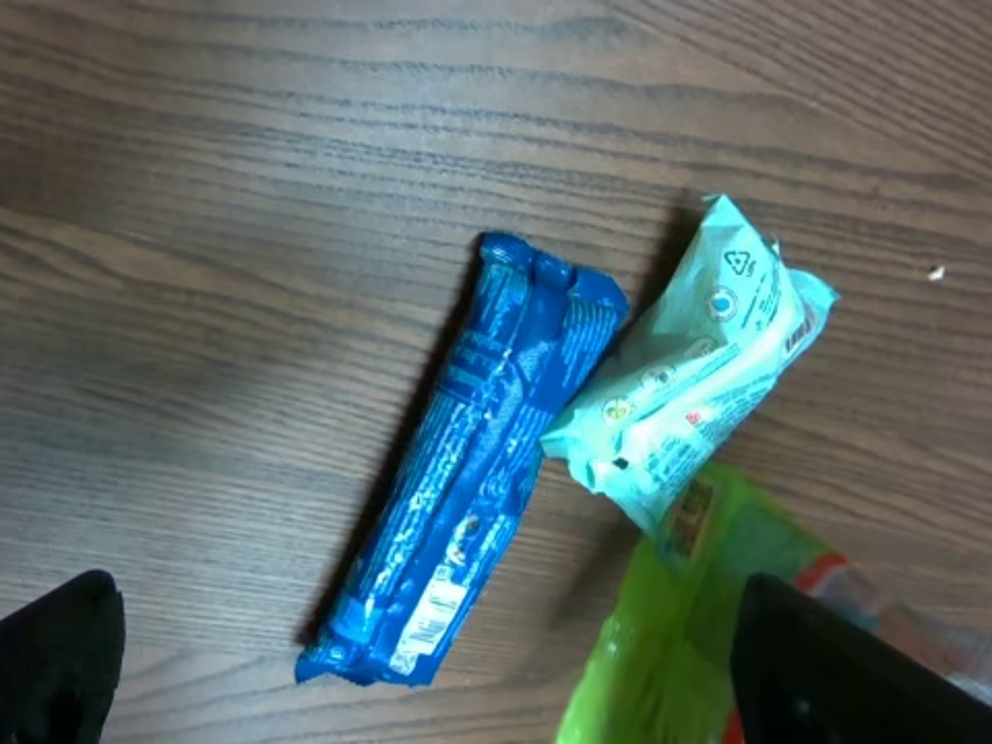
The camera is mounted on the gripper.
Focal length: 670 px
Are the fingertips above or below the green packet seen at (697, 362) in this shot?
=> Below.
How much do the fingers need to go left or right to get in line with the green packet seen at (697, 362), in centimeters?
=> 10.1 centimeters to the right.
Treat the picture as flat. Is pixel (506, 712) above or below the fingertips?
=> Below.
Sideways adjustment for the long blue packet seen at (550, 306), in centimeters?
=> 4.8 centimeters to the right.
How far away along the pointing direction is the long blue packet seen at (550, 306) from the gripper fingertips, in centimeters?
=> 15.9 centimeters.
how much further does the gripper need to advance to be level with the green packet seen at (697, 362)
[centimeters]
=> 15.0 centimeters.
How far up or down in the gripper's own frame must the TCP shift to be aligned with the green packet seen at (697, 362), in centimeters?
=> 3.1 centimeters down.
